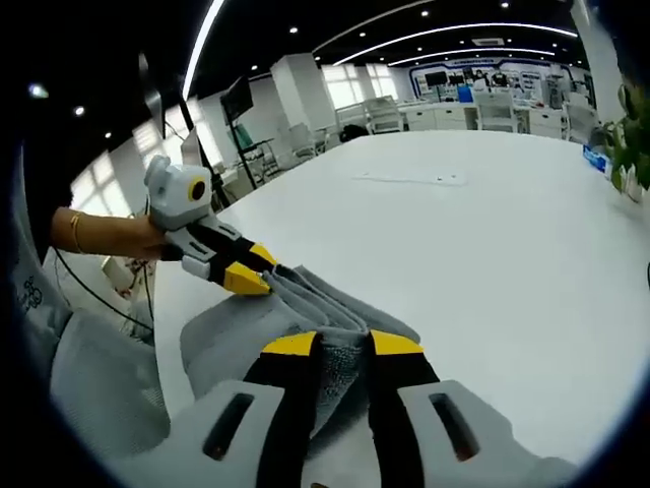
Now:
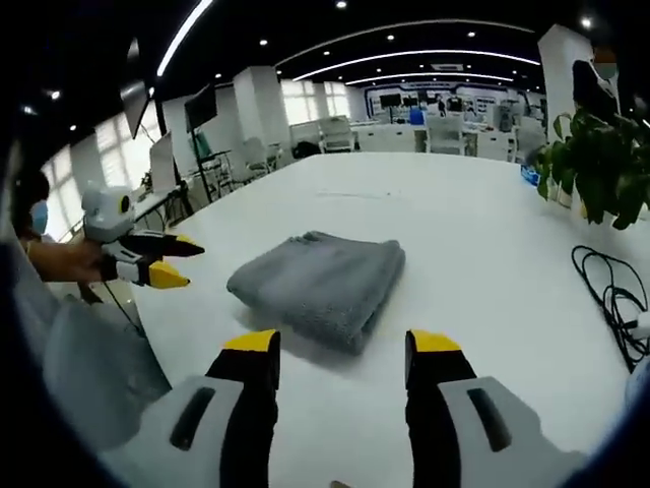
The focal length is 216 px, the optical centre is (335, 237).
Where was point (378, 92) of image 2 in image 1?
[422, 71]
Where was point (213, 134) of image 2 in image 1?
[255, 124]
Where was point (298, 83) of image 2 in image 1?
[339, 68]
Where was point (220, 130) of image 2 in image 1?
[264, 119]
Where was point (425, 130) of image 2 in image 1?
[475, 107]
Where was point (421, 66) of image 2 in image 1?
[462, 42]
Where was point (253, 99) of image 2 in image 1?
[293, 87]
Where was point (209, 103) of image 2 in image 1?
[244, 95]
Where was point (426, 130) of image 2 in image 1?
[476, 107]
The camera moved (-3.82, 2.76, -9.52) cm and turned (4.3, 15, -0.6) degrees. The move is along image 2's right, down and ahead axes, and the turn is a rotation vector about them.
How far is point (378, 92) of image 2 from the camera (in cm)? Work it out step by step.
Match in image 1: (422, 71)
Lens distortion: too large to triangulate
Estimated depth ≈ 556.7 cm
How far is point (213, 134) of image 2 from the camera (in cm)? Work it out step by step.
Match in image 1: (255, 124)
Lens distortion: too large to triangulate
Estimated depth ≈ 393.3 cm
